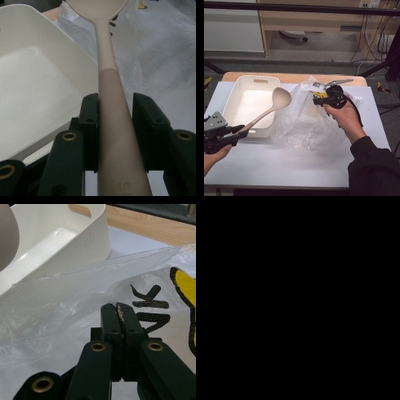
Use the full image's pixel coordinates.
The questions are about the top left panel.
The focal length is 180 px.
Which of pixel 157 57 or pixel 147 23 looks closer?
pixel 157 57

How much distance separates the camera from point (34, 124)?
0.918 feet

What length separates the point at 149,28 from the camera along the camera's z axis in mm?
457

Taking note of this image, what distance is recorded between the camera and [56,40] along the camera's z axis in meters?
0.301

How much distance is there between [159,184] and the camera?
234mm

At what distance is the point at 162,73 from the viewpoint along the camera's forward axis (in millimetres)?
358

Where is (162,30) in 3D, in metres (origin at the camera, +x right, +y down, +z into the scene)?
(0.167, -0.173, 0.454)

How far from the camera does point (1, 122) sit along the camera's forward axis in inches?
11.01

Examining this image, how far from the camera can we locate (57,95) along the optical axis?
1.032 feet

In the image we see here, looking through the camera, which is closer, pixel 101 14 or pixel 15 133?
pixel 101 14

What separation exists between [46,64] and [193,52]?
32.8cm

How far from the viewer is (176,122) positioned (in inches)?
11.38

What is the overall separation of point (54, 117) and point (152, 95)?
178 millimetres

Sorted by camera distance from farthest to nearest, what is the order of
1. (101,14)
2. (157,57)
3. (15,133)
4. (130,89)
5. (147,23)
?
(147,23) > (157,57) > (130,89) > (15,133) > (101,14)

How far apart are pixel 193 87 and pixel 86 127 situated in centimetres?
32.3

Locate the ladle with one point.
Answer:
[109,94]

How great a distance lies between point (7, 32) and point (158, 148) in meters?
0.373

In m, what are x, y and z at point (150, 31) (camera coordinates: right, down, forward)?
(0.134, -0.169, 0.450)
